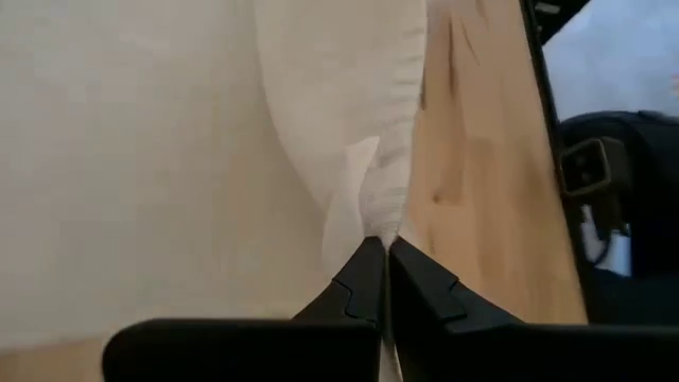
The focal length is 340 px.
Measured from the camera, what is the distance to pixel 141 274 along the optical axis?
0.733ft

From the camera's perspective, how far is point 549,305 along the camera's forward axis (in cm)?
29.2

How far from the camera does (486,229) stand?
0.31m

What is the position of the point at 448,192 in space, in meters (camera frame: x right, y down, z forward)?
(0.096, -0.002, 0.312)

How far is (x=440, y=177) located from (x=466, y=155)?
40 millimetres

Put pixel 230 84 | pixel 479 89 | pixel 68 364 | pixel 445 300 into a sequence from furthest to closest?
pixel 479 89 → pixel 230 84 → pixel 68 364 → pixel 445 300

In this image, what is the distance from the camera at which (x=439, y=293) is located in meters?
0.07

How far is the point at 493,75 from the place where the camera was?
0.38 metres

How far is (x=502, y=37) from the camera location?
0.41 metres

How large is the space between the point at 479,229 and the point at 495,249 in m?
0.02

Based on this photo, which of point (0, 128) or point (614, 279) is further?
point (614, 279)

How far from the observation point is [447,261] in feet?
0.94

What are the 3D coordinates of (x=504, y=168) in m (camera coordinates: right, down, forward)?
(0.159, -0.026, 0.336)

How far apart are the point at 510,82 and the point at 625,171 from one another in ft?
0.48

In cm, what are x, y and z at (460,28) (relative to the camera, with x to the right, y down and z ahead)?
(14.0, -19.7, 40.3)

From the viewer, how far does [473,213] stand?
30.9cm

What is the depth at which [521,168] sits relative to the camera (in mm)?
341

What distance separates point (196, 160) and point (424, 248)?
19.2 centimetres

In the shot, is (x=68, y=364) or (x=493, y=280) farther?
(x=493, y=280)

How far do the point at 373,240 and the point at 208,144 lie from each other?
0.655 ft

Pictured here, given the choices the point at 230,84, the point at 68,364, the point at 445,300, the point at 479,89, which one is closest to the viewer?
the point at 445,300

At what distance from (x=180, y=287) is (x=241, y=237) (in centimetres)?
5.0
